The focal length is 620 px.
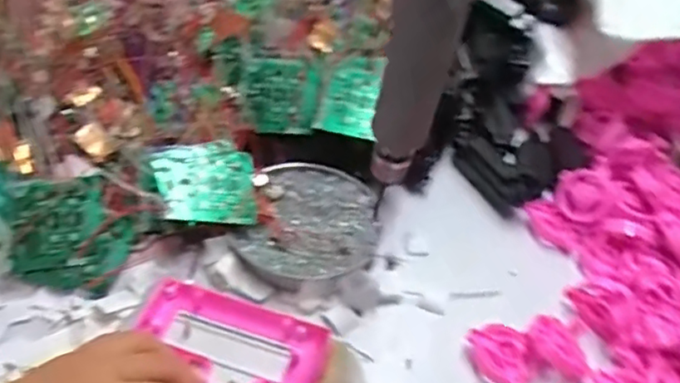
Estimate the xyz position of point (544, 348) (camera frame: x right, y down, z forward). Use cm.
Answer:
(15.3, 11.8, 47.4)

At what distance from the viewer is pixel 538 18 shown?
0.697m

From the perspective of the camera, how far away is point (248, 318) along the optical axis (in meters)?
0.452

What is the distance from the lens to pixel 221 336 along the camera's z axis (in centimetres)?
44.7

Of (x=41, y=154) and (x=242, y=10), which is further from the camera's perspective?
(x=242, y=10)

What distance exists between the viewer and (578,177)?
0.593m

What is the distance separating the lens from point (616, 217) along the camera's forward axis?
0.566m

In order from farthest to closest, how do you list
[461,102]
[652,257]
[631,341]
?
1. [461,102]
2. [652,257]
3. [631,341]

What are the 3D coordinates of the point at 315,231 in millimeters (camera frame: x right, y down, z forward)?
(-22, 36, 562)

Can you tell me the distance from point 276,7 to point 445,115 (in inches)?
7.92

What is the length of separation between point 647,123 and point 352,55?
33.5cm

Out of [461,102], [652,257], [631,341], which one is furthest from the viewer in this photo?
[461,102]

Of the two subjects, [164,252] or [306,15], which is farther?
[306,15]

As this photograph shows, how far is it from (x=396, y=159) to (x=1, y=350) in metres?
0.321

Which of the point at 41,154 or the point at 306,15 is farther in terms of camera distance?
the point at 306,15

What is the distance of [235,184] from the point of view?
540 mm

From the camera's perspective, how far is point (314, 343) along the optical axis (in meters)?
0.438

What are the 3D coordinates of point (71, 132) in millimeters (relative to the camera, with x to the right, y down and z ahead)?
(-223, -49, 512)

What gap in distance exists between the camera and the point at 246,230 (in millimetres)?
533

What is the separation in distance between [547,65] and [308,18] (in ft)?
0.884

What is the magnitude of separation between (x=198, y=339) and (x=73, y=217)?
15.2 cm

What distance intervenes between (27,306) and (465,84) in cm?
46.0

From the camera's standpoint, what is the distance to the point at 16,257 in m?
0.479
